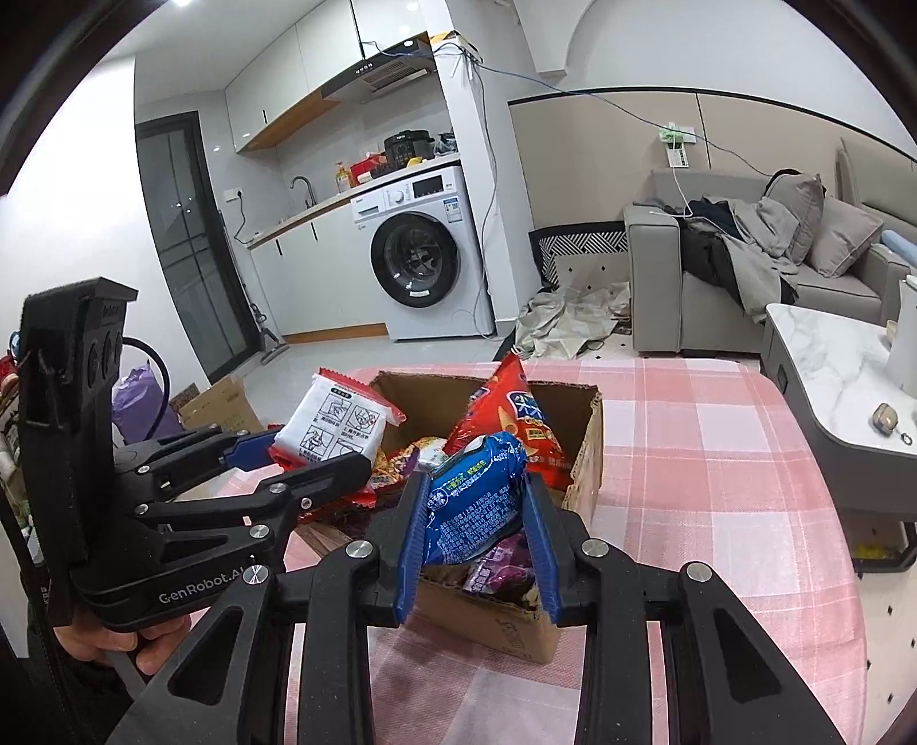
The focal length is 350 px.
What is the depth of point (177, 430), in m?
1.041
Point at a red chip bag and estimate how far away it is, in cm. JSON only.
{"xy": [504, 402], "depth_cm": 20.5}
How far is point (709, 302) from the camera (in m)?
1.064
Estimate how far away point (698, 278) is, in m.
1.039
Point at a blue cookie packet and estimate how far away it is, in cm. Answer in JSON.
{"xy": [475, 490], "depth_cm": 11.5}
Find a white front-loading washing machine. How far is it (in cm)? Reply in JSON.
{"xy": [415, 223], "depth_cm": 155.1}
